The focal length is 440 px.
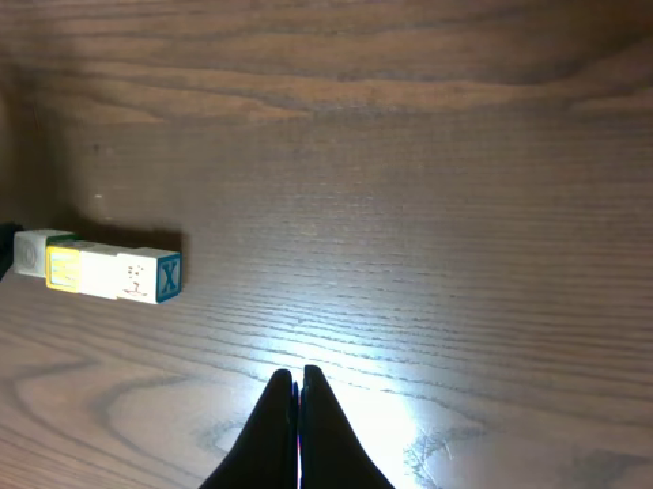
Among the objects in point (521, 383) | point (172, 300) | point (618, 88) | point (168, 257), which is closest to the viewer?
point (618, 88)

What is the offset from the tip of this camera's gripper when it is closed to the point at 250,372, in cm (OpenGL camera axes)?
(-4.3, -5.2, -20.1)

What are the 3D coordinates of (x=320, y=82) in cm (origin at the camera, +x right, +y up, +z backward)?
(-0.4, 9.7, -26.3)

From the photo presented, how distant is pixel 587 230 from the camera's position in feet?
0.787

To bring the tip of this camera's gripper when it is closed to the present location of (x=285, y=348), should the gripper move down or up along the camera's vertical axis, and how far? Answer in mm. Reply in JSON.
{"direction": "down", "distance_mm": 33}

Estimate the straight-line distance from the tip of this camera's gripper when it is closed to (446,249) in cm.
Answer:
18.2

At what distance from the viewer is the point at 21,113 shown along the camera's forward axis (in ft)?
1.043

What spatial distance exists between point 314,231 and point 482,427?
0.151 meters

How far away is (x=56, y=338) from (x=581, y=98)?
1.276ft

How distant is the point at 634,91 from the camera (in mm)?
228

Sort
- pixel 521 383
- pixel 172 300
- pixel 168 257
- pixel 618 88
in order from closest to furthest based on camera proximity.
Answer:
1. pixel 618 88
2. pixel 521 383
3. pixel 168 257
4. pixel 172 300

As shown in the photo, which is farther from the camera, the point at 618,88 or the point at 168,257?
the point at 168,257

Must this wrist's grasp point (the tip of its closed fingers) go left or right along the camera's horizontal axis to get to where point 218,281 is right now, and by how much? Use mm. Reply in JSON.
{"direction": "left", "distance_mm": 65}

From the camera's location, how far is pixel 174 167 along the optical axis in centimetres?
29.2

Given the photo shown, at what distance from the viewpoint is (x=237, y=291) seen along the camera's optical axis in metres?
0.291

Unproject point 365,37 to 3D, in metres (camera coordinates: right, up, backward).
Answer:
(0.022, 0.119, -0.254)

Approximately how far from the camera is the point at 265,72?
0.270 metres

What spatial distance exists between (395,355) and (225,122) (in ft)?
0.592

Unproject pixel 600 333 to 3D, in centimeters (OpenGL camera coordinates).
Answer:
(14.4, -4.7, -24.4)

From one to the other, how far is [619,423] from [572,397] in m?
0.025

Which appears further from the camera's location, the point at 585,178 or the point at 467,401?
the point at 467,401

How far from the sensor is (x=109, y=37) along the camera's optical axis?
29.3 centimetres

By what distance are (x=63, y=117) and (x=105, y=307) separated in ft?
0.476

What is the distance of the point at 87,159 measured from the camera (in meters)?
0.308

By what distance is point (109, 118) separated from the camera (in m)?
0.300

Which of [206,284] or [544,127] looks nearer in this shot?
[544,127]

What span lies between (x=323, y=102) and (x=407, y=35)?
0.059 metres
